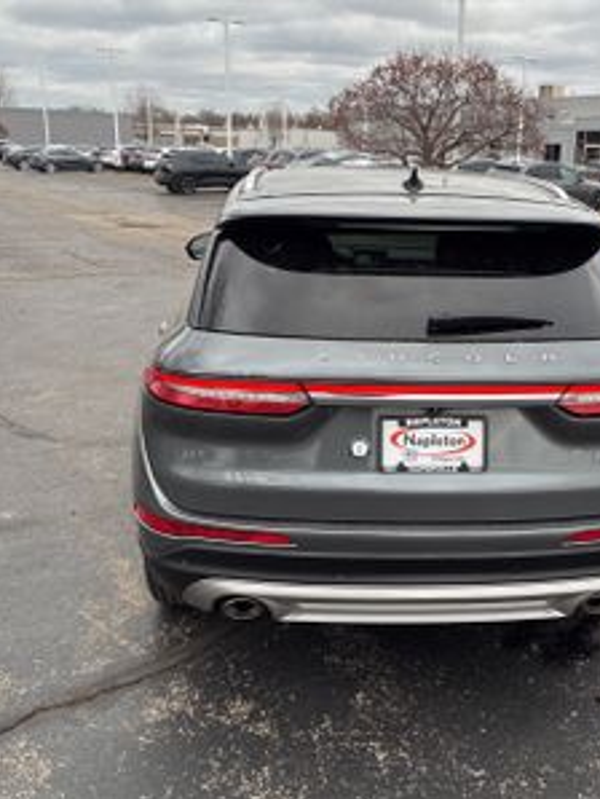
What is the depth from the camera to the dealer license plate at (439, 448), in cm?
235.0
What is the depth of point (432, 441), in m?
2.340
